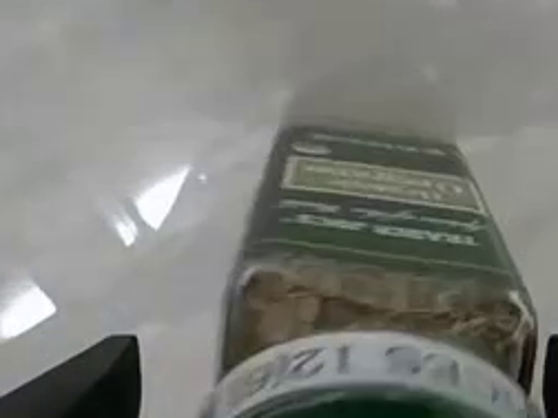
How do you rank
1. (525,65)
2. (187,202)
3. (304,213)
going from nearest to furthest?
(304,213), (525,65), (187,202)

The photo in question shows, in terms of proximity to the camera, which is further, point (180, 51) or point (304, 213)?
point (180, 51)

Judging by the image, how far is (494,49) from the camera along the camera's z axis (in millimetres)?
157

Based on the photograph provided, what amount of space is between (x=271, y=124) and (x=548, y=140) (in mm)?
63

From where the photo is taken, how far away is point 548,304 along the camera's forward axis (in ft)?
0.585

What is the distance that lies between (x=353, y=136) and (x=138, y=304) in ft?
0.242

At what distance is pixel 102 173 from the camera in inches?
7.08

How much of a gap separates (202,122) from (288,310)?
0.297 ft

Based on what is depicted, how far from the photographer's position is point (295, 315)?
0.090 meters

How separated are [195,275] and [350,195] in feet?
0.247

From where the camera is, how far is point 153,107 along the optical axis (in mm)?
172

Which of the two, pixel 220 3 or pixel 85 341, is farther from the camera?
pixel 85 341

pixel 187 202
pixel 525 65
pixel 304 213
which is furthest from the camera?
pixel 187 202

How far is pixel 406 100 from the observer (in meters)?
0.163

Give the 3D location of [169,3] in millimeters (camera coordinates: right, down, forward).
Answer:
(-24, -46, 162)

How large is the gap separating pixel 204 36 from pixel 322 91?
29 mm

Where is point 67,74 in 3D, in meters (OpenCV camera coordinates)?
(-0.050, -0.032, 0.171)

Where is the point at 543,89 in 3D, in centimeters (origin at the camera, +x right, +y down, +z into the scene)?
(5.8, -2.6, 15.9)

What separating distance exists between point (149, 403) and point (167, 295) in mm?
36

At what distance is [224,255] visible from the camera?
18.1 cm

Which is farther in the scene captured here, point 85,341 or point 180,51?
point 85,341

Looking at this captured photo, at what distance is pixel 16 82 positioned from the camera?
17.3 cm

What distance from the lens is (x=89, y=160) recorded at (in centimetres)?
17.9
